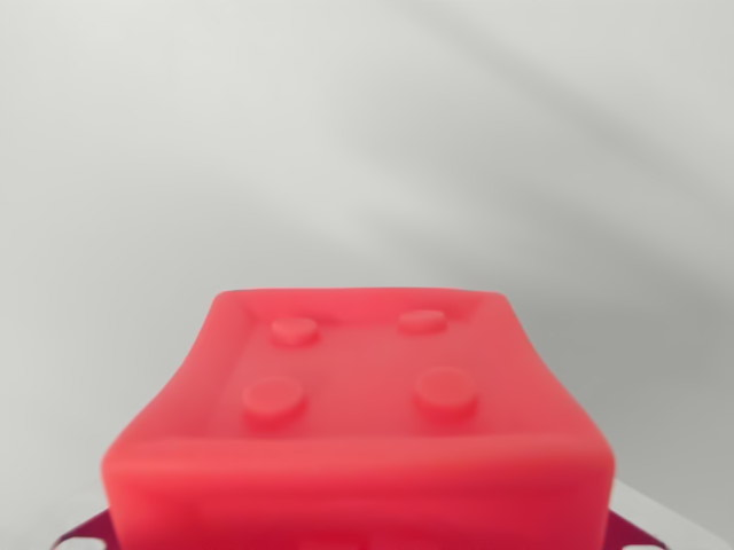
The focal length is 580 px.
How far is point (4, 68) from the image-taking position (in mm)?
213

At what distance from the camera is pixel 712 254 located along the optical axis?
23.5 cm

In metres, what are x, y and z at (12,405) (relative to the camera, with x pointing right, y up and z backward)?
(-0.157, -0.055, -0.252)

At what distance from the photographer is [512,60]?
21.4cm

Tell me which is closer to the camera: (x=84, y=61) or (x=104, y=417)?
(x=84, y=61)

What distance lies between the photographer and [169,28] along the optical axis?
21.0 cm

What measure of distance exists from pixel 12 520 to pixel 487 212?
0.256m

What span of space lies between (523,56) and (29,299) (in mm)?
216

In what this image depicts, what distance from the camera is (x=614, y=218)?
23.1 cm

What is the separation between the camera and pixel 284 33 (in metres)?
0.211

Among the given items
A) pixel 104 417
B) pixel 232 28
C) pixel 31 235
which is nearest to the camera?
pixel 232 28

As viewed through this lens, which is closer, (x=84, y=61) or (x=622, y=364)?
(x=84, y=61)

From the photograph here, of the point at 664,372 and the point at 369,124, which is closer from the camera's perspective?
the point at 369,124

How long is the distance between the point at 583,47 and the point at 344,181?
0.100 m

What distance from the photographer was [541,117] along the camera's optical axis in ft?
0.721

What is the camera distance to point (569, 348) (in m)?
0.247

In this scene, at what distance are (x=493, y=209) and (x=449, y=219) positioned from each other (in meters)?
0.018

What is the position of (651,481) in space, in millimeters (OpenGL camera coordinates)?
(125, -93, -265)

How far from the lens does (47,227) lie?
230mm

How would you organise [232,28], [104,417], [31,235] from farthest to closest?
[104,417] > [31,235] > [232,28]

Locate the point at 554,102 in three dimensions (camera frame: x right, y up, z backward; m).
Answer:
(0.067, 0.065, -0.218)

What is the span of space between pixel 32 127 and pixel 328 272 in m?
0.123

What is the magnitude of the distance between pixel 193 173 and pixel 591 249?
160 mm
